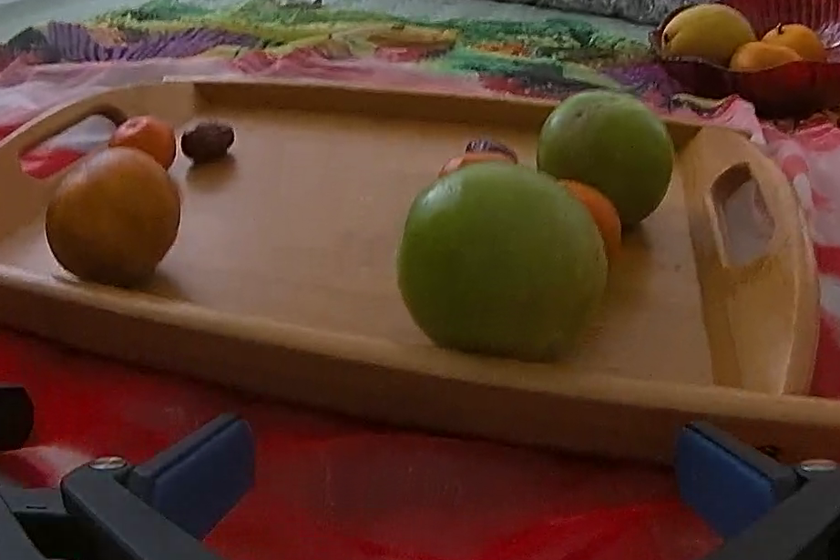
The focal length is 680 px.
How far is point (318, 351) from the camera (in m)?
0.177
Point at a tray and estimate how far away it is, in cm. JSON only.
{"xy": [274, 296], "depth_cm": 23.4}
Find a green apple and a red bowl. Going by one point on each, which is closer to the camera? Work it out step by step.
Green apple: at (502, 255), depth ≈ 17.7 cm
Red bowl: at (811, 95), depth ≈ 46.8 cm
Depths: 17.7 < 46.8
Answer: green apple
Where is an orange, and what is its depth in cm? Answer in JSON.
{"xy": [143, 131], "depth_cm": 30.4}
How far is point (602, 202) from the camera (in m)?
0.236
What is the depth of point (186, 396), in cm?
19.0
